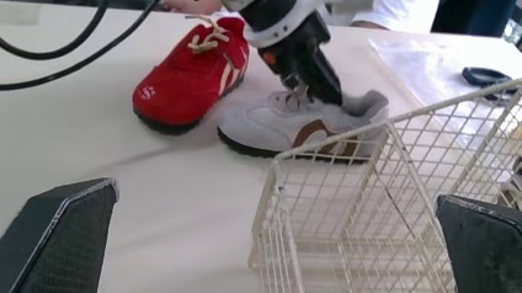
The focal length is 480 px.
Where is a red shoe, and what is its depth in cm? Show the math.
Location: (206, 64)
Edge pixels: (172, 51), (220, 98)
Span in pixels = √((220 − 172)² + (98 − 51)²) = 67 px
Actual span ≈ 6.6 cm
Distance from the camera = focal length × actual span ÷ span in pixels = 480 × 6.6 ÷ 67 = 47.3 cm
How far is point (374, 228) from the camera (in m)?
0.38
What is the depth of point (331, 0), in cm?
39.5
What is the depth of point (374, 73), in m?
0.62
